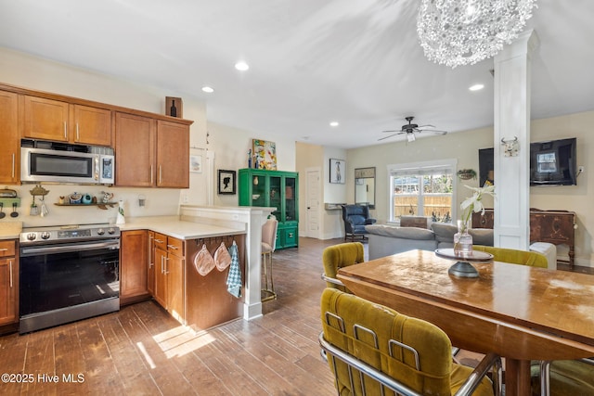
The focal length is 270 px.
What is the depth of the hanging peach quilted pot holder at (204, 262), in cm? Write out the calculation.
Endpoints: (205, 244), (202, 276)
Real size ≈ 29.5 cm
Size in the image = √((205 − 202)² + (276 − 244)²) = 32 px
Depth = focal length × real size ÷ size in the image = 270 × 29.5 ÷ 32 = 248.9 cm
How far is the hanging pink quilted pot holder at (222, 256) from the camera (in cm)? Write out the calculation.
Endpoints: (222, 242), (222, 271)
Real size ≈ 28.3 cm
Size in the image = 271 − 242 = 29 px
Depth = focal length × real size ÷ size in the image = 270 × 28.3 ÷ 29 = 263.5 cm
